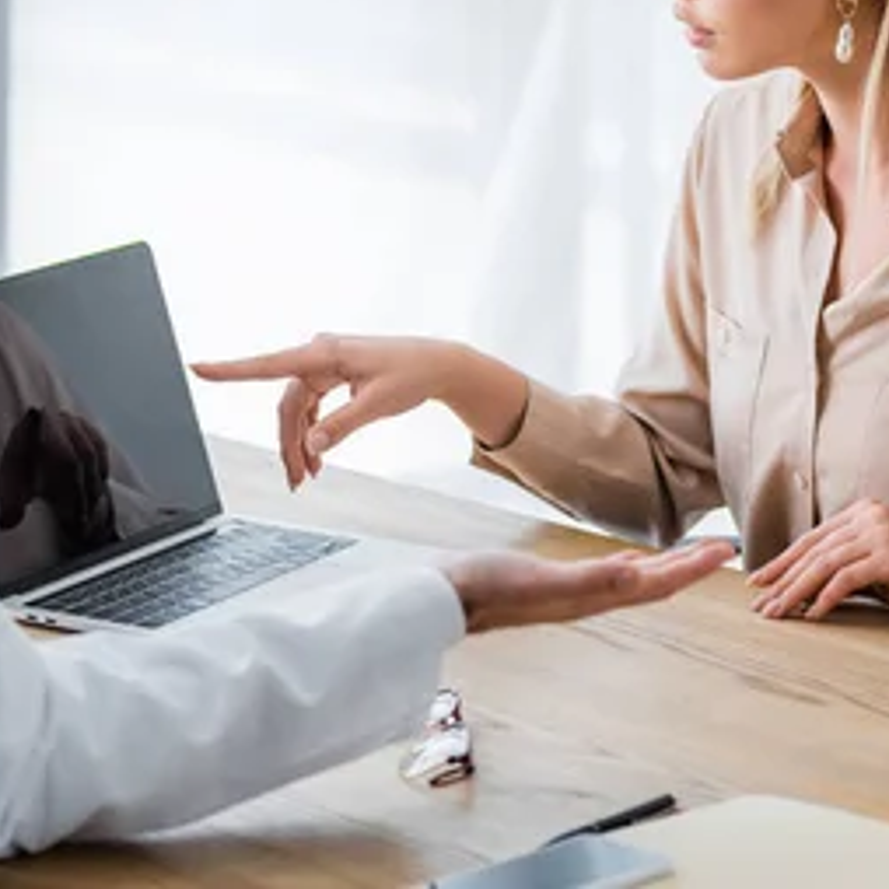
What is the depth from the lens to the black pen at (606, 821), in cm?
317.2
